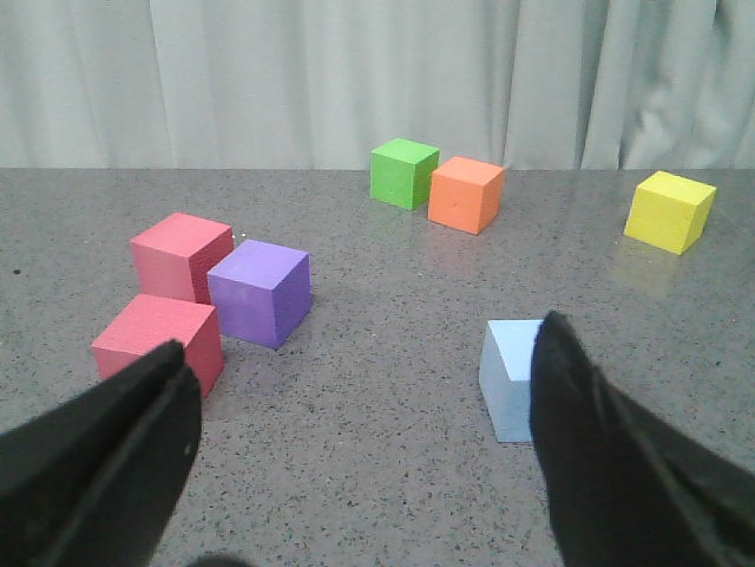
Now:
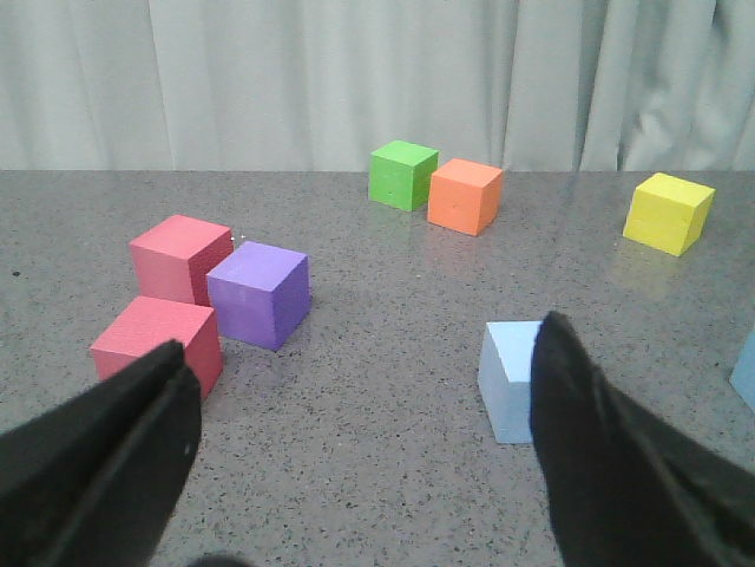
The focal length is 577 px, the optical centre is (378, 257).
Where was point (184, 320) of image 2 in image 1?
[185, 318]
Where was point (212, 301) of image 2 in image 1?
[213, 300]
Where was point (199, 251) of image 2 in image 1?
[200, 249]
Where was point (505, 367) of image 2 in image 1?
[506, 366]
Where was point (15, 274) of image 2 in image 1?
[16, 272]
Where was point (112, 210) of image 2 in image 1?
[113, 208]
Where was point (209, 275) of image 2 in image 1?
[210, 273]
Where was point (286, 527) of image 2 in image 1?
[287, 525]
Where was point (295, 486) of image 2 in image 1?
[296, 484]
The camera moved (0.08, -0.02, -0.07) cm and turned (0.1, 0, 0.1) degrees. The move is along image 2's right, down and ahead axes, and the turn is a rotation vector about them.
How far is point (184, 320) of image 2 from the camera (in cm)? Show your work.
Match in image 1: (185, 318)
Lens distortion: small
Corrected for the turn = (185, 318) rotated by (-0.1, 0, -0.1) degrees = (185, 319)
Shift in x = 185 - 184 = 1 px, too small to triangulate
Estimated depth ≈ 40.5 cm
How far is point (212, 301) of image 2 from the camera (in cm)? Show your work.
Match in image 1: (213, 300)
Lens distortion: small
Corrected for the turn = (213, 300) rotated by (-0.1, 0, -0.1) degrees = (213, 301)
Shift in x = 213 - 212 = 1 px, too small to triangulate
Estimated depth ≈ 46.8 cm
